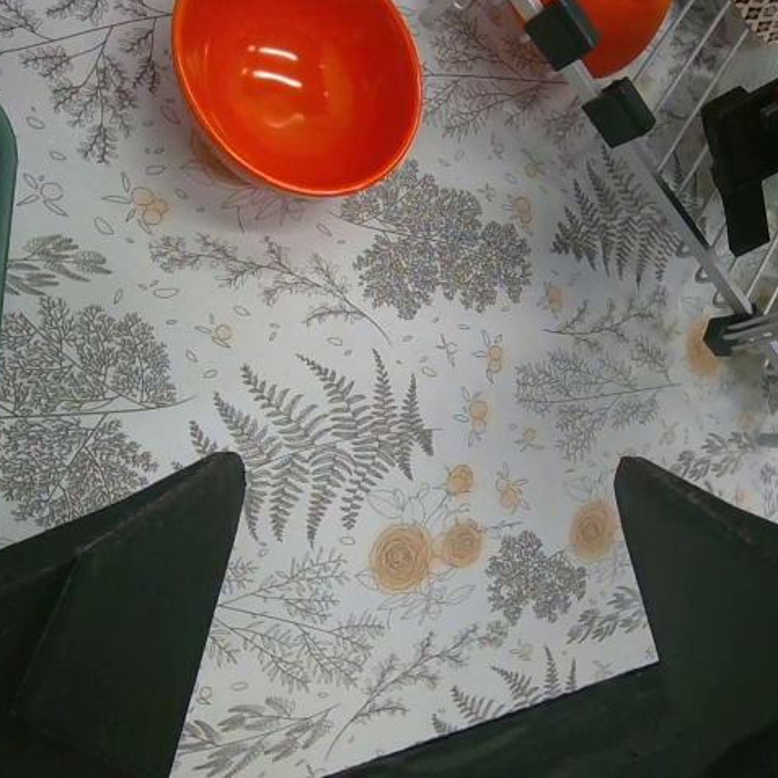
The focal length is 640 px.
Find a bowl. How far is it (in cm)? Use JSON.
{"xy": [300, 83], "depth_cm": 30.1}
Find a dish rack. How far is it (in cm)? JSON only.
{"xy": [749, 325], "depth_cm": 41.1}
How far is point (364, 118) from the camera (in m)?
0.31
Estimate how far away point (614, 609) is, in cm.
45.1
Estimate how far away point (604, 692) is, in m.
0.45
